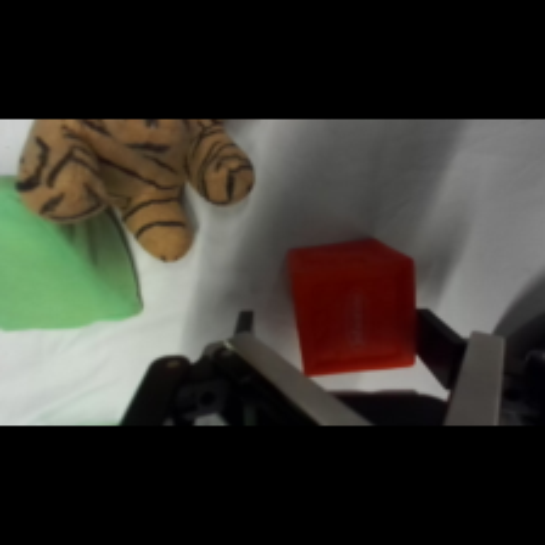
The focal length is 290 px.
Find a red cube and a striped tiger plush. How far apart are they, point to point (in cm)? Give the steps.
Red cube: pixel (354, 302), depth: about 14.0 cm
Striped tiger plush: pixel (71, 171), depth: about 10.3 cm
Offset in the image plane: about 11.9 cm
Depth offset = 14.0 - 10.3 = 3.7 cm
Distance = sqrt(offset in the image plane^2 + depth offset^2) = sqrt(11.9^2 + 3.7^2) = 12.5 cm
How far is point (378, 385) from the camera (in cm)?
20.7
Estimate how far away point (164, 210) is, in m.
0.16
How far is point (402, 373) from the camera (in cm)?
20.5
